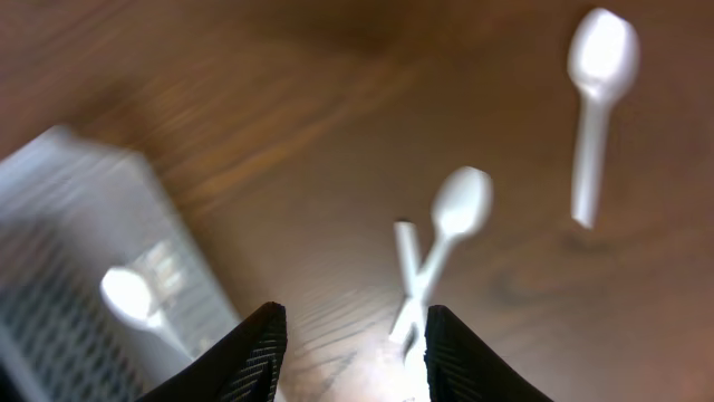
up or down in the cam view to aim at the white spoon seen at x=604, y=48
Up.
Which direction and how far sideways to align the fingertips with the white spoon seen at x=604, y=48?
Right by 8.1 inches.
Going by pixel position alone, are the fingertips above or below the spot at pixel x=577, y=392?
Above.
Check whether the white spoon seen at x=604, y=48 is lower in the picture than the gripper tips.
No.
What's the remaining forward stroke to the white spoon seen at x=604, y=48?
9.9 inches.
